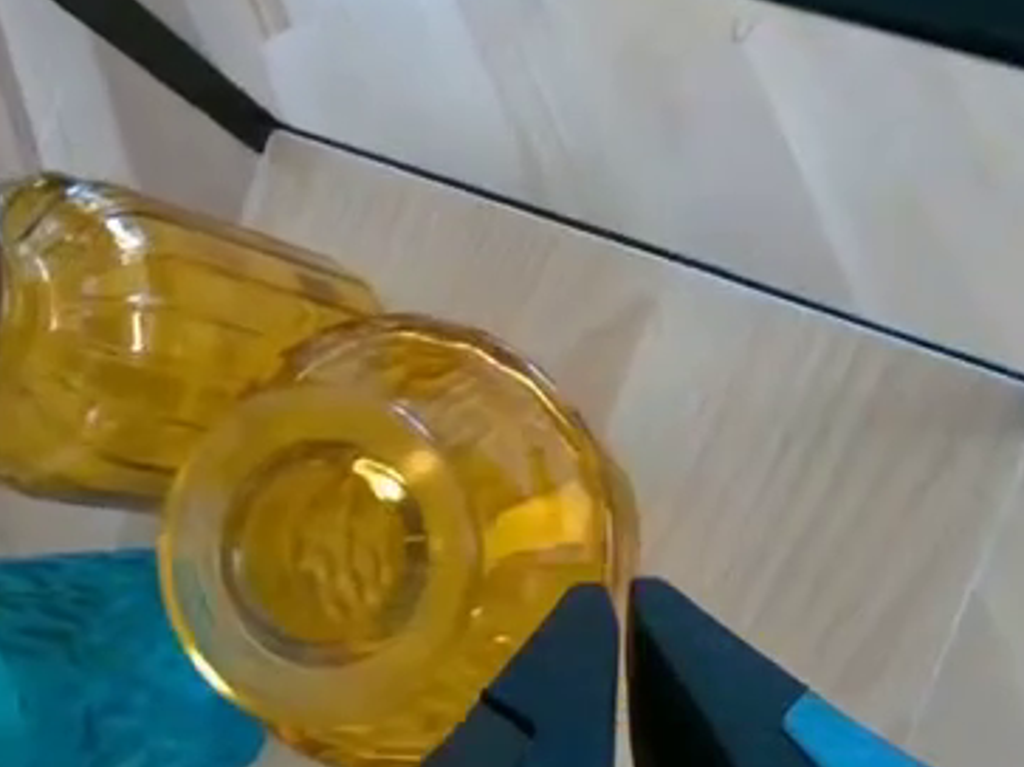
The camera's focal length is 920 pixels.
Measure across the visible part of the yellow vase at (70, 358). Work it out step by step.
Real size ≈ 5.1 cm
Edges: (26, 492), (126, 190)
Apparent size = √((126 − 26)² + (492 − 190)²) = 318 px
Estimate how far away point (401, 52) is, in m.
0.278
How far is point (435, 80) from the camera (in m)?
0.275
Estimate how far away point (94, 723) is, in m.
0.167
